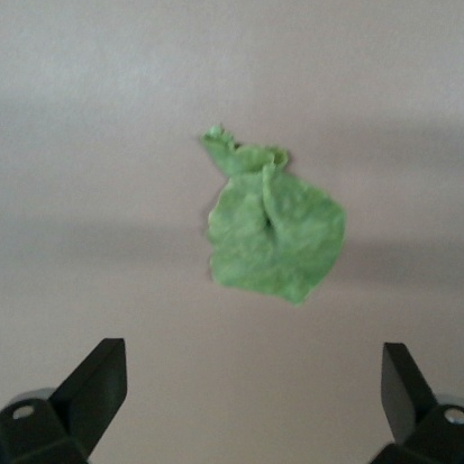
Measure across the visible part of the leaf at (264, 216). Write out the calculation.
Physical size ≈ 11.0 cm
Opposite edges: (245, 289), (283, 149)
Size in pixels = √((283 - 245)² + (289 - 149)²) = 145 px
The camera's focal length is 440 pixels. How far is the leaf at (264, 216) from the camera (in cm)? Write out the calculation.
Distance from the camera = focal length · physical size / size in pixels = 440 · 11.0 / 145 = 33.4 cm
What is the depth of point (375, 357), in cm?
34.3
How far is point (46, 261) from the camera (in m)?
0.33
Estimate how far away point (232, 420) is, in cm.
35.7
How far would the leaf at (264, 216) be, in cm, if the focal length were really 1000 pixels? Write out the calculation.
Distance from the camera = focal length · physical size / size in pixels = 1000 · 11.0 / 145 = 75.9 cm
